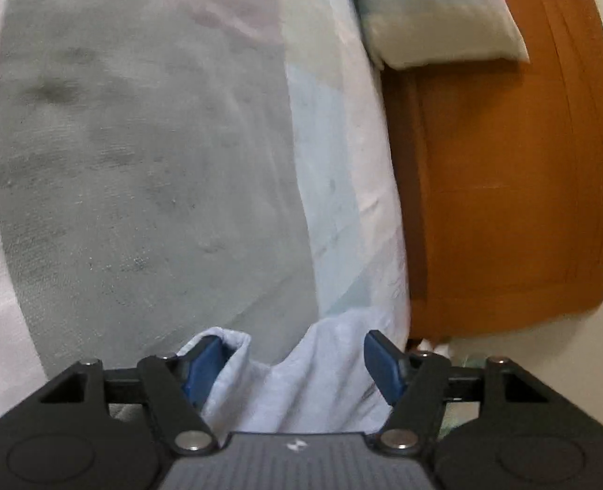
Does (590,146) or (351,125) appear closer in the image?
(351,125)

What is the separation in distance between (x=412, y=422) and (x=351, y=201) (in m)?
0.341

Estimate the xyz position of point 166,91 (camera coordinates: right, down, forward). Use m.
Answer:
(-0.064, -0.073, 0.147)

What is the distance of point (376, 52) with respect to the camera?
0.551 m

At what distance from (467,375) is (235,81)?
0.198 metres

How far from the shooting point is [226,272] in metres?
0.185

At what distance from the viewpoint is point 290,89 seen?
267mm

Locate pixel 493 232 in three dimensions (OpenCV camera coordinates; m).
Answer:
(0.399, -0.028, 0.651)

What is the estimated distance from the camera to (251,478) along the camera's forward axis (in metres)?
0.047

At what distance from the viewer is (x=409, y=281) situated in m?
0.734

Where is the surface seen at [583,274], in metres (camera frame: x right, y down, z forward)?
(0.649, 0.061, 0.611)

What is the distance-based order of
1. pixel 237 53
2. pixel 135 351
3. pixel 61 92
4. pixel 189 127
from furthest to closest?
pixel 237 53, pixel 189 127, pixel 135 351, pixel 61 92

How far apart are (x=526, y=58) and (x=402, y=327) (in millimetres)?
600

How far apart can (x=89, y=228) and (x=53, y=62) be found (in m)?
0.066

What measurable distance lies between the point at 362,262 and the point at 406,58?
1.334 ft

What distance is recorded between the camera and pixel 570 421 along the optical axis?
0.052 metres

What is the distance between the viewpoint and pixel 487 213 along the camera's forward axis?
2.120ft

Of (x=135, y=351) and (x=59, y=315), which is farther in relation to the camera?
(x=135, y=351)

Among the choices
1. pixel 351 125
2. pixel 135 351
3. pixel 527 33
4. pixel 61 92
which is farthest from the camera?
pixel 527 33

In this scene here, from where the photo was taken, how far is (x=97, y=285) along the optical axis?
0.115m

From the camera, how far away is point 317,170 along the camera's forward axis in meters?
0.307

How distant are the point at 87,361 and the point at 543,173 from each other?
78.0 cm

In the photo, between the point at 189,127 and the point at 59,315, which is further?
the point at 189,127
